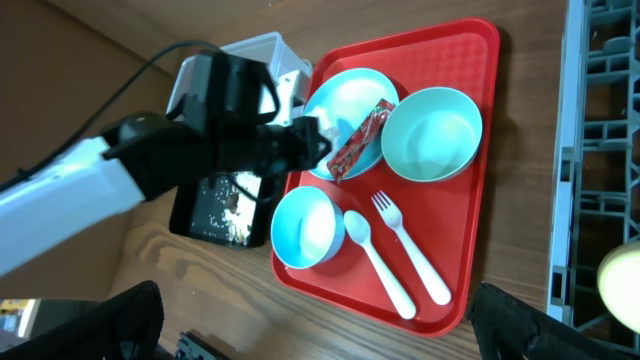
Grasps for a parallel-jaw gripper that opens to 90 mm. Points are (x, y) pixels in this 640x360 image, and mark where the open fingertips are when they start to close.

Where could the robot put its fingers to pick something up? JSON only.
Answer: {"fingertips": [[397, 250], [421, 234]]}

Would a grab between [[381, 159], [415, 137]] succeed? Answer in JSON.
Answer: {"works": true}

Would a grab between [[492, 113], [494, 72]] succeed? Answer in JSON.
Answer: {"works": false, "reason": "finger_hits_object"}

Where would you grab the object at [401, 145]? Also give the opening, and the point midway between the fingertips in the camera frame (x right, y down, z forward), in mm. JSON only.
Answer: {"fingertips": [[445, 123], [450, 83]], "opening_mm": 54, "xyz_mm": [166, -96, 410]}

